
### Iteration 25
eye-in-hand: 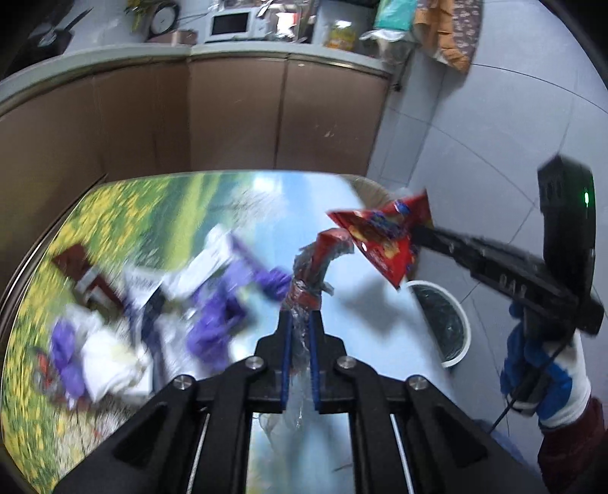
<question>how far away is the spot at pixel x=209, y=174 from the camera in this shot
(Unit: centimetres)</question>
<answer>42.2</answer>

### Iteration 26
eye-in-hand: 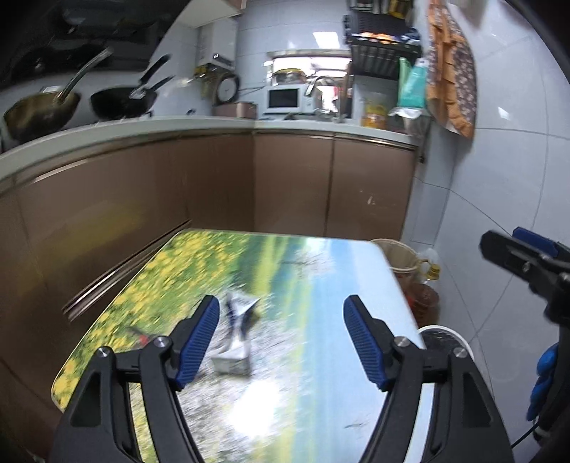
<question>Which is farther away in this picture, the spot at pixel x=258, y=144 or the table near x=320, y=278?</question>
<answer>spot at pixel x=258, y=144</answer>
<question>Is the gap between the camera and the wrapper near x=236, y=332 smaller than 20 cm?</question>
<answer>no</answer>
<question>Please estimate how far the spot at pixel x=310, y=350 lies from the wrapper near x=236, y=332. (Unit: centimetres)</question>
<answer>11.0</answer>
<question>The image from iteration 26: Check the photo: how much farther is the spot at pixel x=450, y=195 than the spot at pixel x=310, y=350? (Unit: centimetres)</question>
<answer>49.3</answer>

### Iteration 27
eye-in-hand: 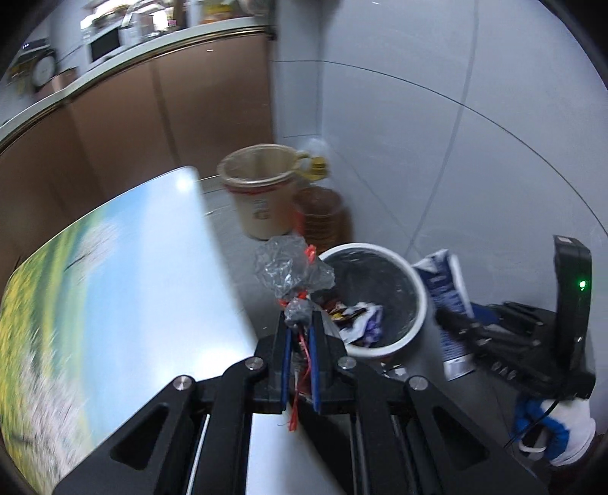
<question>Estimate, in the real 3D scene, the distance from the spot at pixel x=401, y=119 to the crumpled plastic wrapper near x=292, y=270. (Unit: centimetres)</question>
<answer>42.7</answer>
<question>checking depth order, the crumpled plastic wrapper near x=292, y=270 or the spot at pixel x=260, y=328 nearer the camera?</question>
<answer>crumpled plastic wrapper near x=292, y=270</answer>
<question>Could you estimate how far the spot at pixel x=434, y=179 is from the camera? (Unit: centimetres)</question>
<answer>34.4</answer>
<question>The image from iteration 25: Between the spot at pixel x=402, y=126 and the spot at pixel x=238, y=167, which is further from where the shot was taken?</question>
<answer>spot at pixel x=238, y=167</answer>
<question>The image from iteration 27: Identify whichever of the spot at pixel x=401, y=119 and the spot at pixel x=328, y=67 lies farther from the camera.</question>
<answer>spot at pixel x=328, y=67</answer>
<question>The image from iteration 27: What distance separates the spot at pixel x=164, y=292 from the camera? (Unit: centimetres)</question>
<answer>20.4</answer>
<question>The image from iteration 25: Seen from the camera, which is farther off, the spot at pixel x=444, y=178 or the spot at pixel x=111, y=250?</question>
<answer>spot at pixel x=444, y=178</answer>
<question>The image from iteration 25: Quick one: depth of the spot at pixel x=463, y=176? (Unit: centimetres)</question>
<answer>56.1</answer>
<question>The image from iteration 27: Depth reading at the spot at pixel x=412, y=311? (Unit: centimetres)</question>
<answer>43.0</answer>
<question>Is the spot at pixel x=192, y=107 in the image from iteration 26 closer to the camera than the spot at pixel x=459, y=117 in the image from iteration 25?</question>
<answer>no</answer>
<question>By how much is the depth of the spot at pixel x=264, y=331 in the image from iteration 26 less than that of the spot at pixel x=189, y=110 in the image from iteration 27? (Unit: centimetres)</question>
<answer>41.4</answer>
